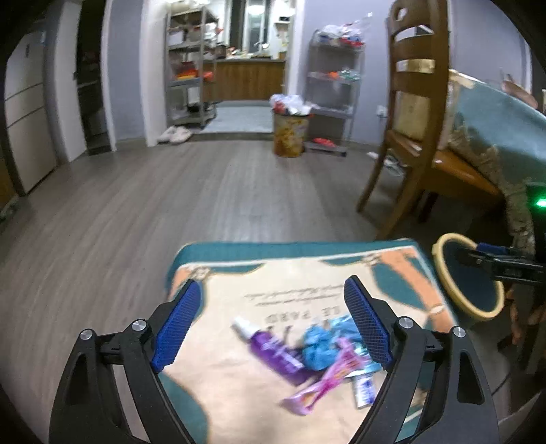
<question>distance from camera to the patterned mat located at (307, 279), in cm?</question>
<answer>34.1 centimetres.</answer>
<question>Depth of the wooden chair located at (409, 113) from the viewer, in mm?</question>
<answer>478 millimetres.</answer>
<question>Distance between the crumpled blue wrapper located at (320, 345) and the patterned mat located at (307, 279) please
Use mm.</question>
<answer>132 millimetres.</answer>
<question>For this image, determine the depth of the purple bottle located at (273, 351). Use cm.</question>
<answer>22.2 centimetres.</answer>
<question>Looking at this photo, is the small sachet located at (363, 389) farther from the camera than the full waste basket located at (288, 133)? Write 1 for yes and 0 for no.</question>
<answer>0</answer>
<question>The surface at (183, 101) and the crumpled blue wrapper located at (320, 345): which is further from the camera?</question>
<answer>The surface at (183, 101).</answer>
